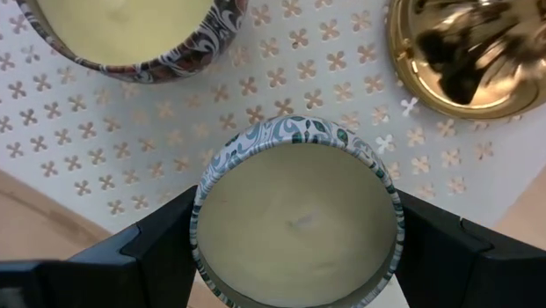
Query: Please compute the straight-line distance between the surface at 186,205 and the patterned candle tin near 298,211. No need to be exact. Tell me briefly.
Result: approx 34 millimetres
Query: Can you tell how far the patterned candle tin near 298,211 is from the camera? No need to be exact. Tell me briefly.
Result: Approximately 86 millimetres.
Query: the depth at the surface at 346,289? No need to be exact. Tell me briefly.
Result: Approximately 90 millimetres.
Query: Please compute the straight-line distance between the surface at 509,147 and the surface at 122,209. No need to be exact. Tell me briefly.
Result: The distance is about 150 millimetres.
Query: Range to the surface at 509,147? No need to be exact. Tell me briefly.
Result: I'd say 105 millimetres.
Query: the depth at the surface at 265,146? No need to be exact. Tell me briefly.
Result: It's roughly 70 millimetres from the lens.
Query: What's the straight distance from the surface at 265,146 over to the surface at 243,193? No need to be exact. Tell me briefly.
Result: ~19 millimetres
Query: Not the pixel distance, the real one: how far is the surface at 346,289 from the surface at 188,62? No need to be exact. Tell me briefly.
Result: Approximately 82 millimetres.
